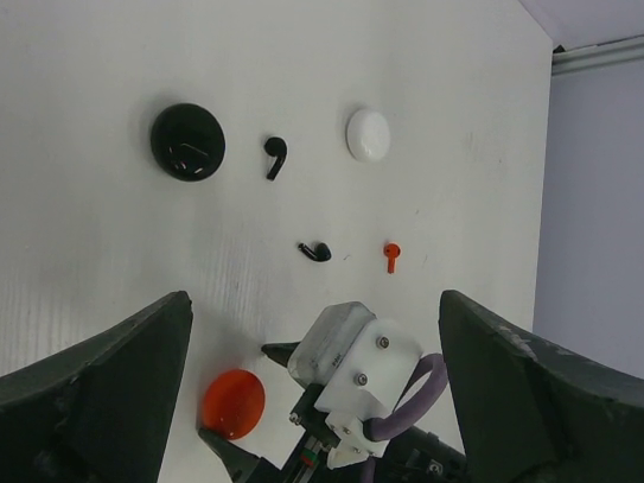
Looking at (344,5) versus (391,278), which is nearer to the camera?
(344,5)

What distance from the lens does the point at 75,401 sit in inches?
3.04

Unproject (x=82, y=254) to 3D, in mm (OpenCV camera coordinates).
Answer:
(-136, 7, 261)

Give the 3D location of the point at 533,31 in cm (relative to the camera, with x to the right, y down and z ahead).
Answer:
(33.4, -33.2, 72.4)

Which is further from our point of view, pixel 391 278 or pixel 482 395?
pixel 391 278

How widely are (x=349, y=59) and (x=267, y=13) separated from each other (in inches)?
3.79

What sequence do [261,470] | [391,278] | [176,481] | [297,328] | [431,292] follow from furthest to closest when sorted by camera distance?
[431,292] > [391,278] > [297,328] > [176,481] > [261,470]

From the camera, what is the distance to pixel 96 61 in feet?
0.855

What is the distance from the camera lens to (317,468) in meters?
0.239

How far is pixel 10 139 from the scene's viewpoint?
233mm

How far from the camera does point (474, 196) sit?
0.610 meters

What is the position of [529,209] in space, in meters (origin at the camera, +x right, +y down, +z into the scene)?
(0.340, -0.053, 0.756)

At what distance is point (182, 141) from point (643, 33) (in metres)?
0.804

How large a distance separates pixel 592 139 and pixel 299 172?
2.168 ft

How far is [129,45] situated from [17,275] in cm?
14.6

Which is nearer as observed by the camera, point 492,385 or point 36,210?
point 492,385

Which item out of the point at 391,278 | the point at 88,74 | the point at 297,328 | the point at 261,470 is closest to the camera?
the point at 261,470

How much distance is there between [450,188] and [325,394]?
0.417 meters

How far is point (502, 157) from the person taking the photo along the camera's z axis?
26.24 inches

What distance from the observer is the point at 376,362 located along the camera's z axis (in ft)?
0.665

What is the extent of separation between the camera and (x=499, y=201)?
0.668m

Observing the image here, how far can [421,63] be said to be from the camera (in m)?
0.501

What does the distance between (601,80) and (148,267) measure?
0.838 meters
